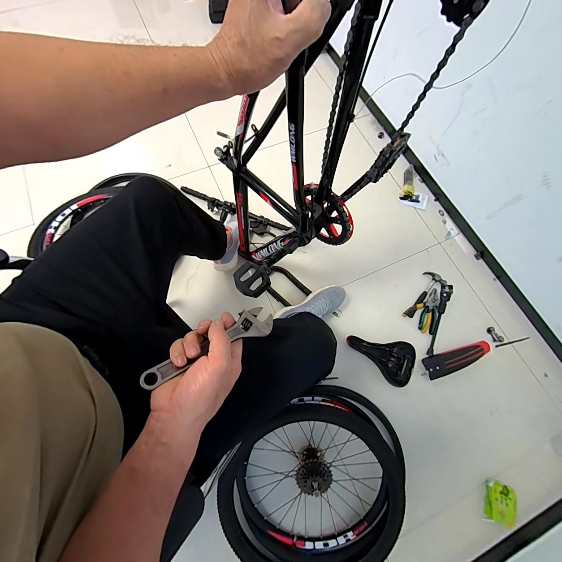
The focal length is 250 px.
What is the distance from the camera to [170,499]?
24.3cm

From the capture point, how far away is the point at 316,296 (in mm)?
923

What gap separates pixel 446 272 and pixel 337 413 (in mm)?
737

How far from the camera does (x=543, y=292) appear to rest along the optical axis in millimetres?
923

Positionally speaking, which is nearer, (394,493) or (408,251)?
(394,493)

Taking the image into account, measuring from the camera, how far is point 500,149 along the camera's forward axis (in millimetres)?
869

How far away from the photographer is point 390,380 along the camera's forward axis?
89.8 centimetres

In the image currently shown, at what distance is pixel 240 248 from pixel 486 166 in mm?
961

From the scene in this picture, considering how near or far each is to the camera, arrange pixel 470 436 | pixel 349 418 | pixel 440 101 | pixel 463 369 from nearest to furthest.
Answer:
pixel 349 418 < pixel 470 436 < pixel 463 369 < pixel 440 101

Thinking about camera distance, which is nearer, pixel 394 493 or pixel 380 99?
pixel 394 493

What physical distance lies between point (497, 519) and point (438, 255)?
2.877 feet

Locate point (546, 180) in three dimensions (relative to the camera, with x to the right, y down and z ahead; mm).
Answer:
(829, -314, 790)

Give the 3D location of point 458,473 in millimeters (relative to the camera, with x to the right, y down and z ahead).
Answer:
(557, 604, 796)

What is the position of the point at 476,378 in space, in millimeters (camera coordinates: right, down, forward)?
(711, 354, 921)

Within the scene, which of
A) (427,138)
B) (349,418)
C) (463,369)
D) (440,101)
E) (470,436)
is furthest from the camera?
(427,138)

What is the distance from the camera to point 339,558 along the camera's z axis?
737 mm

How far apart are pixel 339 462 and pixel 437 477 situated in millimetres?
331

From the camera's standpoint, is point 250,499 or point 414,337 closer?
point 250,499

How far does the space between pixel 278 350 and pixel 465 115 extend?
1107 millimetres

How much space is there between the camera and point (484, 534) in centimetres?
75.5

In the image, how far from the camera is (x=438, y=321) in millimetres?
981

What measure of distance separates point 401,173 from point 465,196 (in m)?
0.28

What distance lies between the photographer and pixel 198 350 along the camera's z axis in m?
0.31
